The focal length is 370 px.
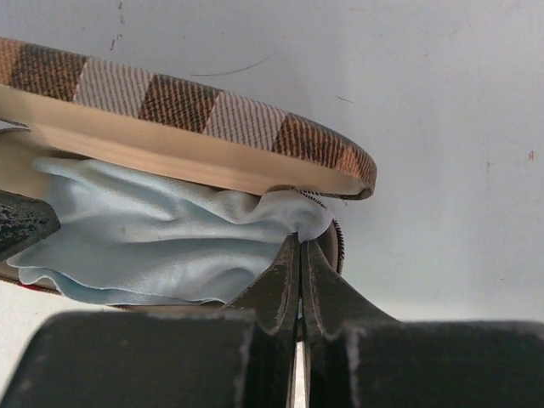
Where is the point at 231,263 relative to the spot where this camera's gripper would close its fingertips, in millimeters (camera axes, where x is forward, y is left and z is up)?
(1, 28, -7)

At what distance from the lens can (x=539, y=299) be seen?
0.143 meters

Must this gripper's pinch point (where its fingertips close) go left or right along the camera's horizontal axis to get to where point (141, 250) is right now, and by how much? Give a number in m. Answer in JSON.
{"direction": "left", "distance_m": 0.066}

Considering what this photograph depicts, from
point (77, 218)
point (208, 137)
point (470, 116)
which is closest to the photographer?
point (208, 137)

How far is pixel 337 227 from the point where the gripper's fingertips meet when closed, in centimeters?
1.8

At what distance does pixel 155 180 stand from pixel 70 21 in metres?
0.086

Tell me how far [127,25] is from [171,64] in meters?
0.026

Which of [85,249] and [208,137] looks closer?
[208,137]

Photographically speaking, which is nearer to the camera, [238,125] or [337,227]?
[238,125]

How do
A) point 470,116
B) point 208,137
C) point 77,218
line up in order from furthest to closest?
point 77,218
point 470,116
point 208,137

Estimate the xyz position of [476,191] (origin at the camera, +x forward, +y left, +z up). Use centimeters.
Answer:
(14.4, -8.4, 0.5)

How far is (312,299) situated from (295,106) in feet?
0.309

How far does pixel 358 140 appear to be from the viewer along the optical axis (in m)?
0.151

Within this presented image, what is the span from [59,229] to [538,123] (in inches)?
7.90

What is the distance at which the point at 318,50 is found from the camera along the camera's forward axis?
0.150 meters

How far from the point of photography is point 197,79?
0.162 metres

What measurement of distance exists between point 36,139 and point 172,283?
0.263ft

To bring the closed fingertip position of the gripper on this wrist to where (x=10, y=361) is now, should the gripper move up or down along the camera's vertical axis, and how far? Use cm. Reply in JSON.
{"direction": "down", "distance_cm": 6.5}

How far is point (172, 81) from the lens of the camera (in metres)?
0.091

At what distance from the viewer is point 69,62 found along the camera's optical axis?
93 millimetres

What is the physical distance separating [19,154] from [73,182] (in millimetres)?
24

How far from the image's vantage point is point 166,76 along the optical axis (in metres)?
0.091

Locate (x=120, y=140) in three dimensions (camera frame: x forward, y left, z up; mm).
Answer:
(143, 57, 24)

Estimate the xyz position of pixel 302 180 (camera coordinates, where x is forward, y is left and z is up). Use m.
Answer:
(0.129, -0.011, 0.008)

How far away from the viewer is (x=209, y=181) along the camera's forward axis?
147 mm

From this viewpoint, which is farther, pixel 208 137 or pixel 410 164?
pixel 410 164

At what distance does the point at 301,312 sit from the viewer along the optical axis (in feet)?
0.259
